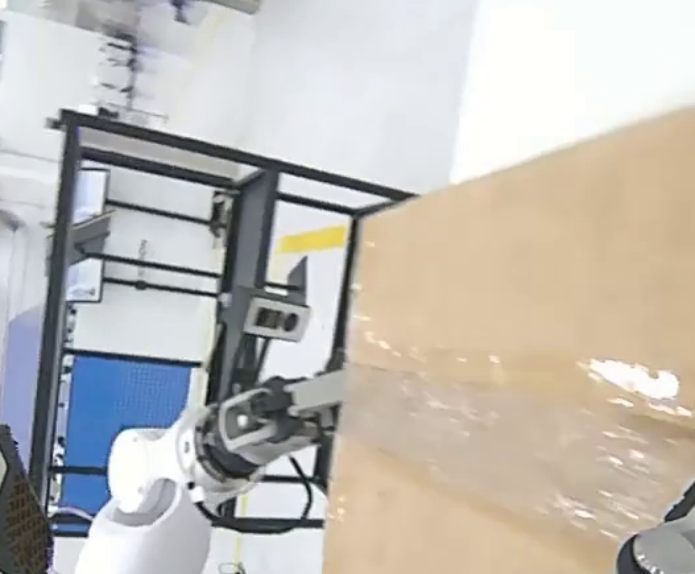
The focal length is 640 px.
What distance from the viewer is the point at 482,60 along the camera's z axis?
24.65 inches

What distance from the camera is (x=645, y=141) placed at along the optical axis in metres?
0.21

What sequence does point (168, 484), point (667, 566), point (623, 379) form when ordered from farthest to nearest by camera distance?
1. point (168, 484)
2. point (623, 379)
3. point (667, 566)

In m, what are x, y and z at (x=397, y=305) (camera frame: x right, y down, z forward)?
(0.022, 0.014, 0.363)

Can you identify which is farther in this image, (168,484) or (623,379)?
(168,484)

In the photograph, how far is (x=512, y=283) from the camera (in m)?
0.27

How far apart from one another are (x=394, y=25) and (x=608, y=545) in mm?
2706

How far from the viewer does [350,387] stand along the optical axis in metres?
0.41

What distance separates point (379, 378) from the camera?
0.38 meters

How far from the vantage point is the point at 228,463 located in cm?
49.2

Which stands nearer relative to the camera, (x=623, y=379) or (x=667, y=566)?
(x=667, y=566)

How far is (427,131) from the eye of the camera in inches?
90.02

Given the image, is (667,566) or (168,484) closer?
(667,566)

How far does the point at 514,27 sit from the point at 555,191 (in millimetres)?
389

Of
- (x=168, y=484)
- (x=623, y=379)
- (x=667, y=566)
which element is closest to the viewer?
(x=667, y=566)

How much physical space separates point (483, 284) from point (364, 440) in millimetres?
142

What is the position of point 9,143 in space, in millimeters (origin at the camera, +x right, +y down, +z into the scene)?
(-2789, -1119, 5373)

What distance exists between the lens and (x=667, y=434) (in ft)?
0.60

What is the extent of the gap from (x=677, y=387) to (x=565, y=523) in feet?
0.23

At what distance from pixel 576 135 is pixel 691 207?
315 mm

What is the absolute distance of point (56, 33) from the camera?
5349 millimetres

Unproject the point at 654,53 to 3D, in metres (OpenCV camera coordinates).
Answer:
(0.196, -0.151, 0.425)
